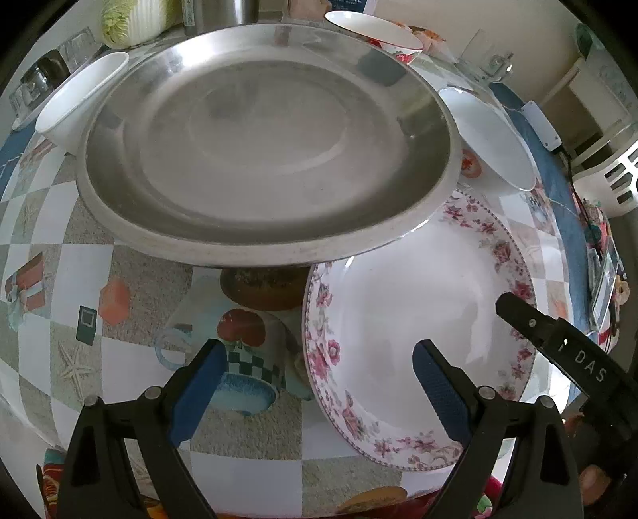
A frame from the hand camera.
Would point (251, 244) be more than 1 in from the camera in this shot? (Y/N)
Y

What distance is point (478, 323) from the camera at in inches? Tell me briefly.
In this image, the depth of point (478, 323) is roughly 6 in.

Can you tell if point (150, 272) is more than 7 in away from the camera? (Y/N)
N

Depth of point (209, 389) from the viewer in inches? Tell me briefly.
The estimated depth of point (209, 389) from the camera is 3 in.

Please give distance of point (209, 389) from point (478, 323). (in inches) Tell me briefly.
The actual distance between point (209, 389) and point (478, 323) is close to 7 in.

